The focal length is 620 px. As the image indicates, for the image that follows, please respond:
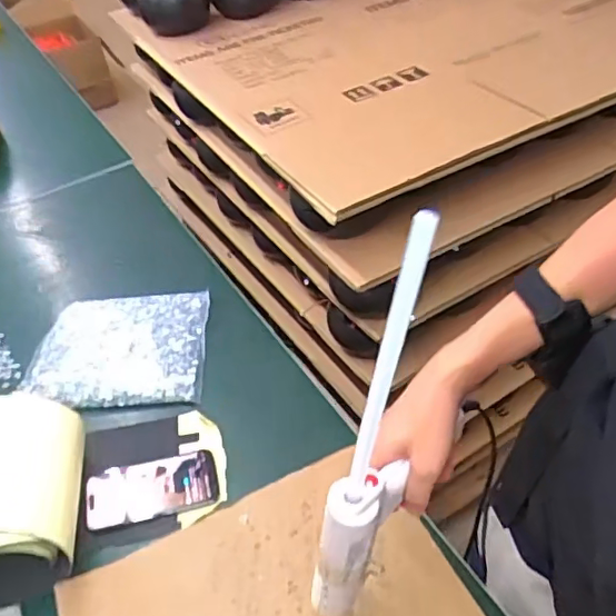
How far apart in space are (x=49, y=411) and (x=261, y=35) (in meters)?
0.777

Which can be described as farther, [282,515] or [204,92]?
[204,92]

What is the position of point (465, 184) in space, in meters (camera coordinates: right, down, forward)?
(0.207, -0.163, 0.815)

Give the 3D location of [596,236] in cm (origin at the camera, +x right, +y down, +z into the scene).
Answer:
(20.1, -5.0, 43.3)

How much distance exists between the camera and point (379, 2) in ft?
3.854

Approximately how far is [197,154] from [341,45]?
1.137 ft

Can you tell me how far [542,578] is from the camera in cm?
56.7

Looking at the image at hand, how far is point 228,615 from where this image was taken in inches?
23.75

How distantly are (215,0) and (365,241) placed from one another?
2.096 feet

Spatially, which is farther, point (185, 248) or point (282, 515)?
point (185, 248)

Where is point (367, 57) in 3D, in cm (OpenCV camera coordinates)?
(9.4, -39.6, 98.1)

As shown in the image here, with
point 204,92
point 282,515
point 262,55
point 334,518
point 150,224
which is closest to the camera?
point 334,518

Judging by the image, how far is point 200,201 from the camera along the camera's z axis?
1376 mm

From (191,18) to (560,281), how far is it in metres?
0.978

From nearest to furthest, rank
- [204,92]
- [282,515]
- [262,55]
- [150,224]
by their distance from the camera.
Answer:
[282,515], [204,92], [262,55], [150,224]

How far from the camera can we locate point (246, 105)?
3.029ft

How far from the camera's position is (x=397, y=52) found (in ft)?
3.232

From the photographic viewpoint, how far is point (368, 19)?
44.13 inches

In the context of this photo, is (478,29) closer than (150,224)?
Yes

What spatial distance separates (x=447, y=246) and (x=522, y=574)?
0.423 metres

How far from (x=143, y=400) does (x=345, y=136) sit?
438 mm

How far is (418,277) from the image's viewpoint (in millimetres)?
327

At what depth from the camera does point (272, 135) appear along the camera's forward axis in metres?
0.880
